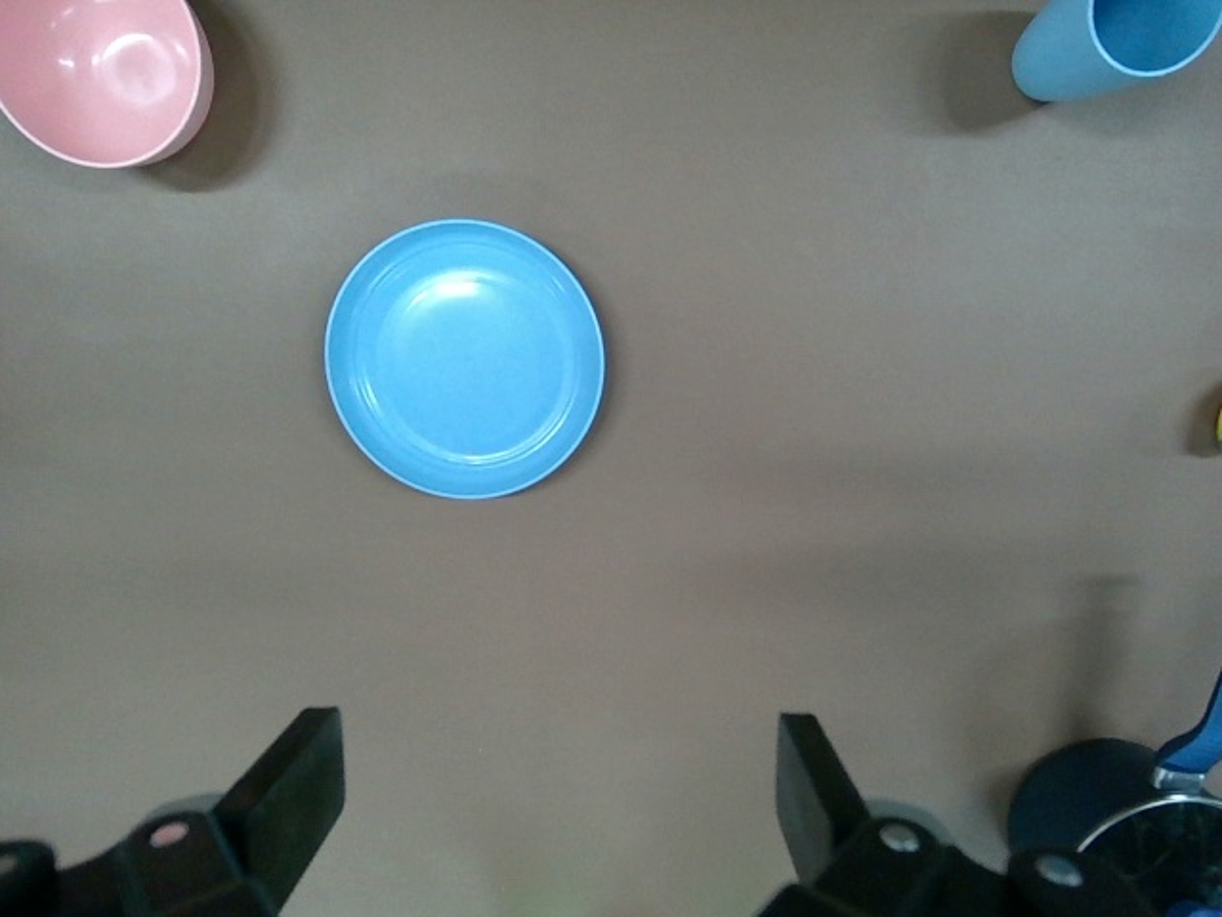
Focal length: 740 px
Question: What's the actual width across the blue plate (cm)?
Answer: 20.1

Question: If you measured straight from the blue plate seen at (464, 339) to the small deep pink bowl seen at (104, 77) with a ruler, what would you get (cm)?
Answer: 29.5

